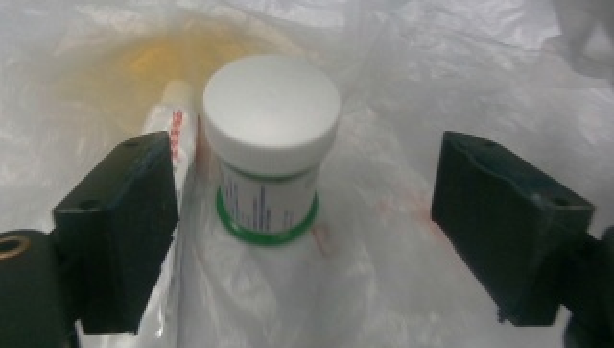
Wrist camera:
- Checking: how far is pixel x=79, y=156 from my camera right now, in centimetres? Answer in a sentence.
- The depth of pixel x=79, y=156 is 15.9 cm.
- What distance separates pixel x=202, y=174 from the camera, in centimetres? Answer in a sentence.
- In this image, the depth of pixel x=202, y=174 is roughly 16.0 cm.
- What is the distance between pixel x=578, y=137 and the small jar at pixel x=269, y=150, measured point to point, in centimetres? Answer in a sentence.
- The distance of pixel x=578, y=137 from the small jar at pixel x=269, y=150 is about 16.1 cm.
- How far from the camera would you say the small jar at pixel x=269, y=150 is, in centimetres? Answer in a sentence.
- The small jar at pixel x=269, y=150 sits 11.1 cm from the camera.
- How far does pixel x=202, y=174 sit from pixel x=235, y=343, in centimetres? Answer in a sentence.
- Measured point to point, pixel x=235, y=343 and pixel x=202, y=174 are 6.5 cm apart.
